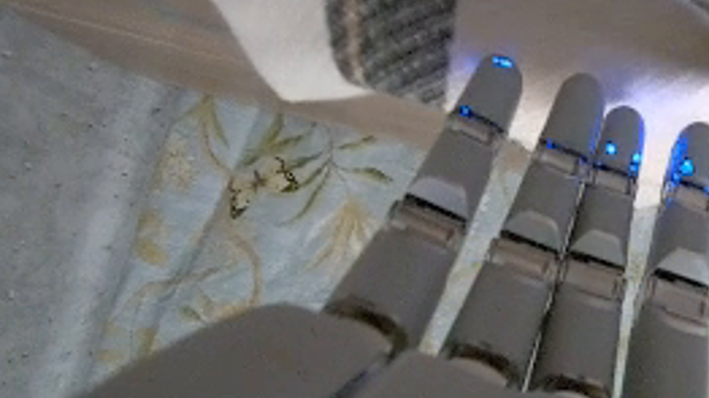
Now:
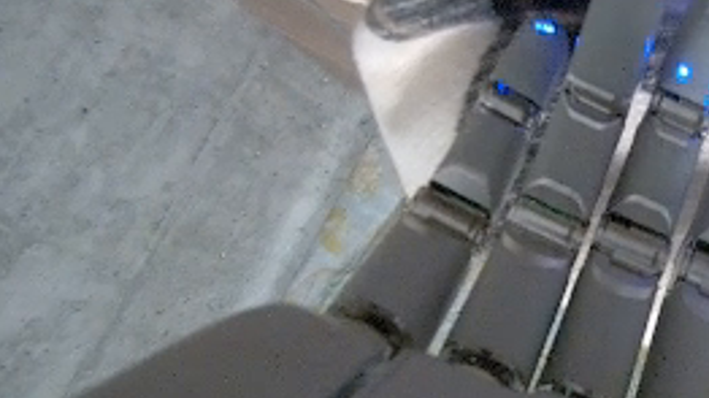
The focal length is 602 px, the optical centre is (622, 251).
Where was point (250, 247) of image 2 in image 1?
[46, 280]
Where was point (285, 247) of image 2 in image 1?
[93, 272]
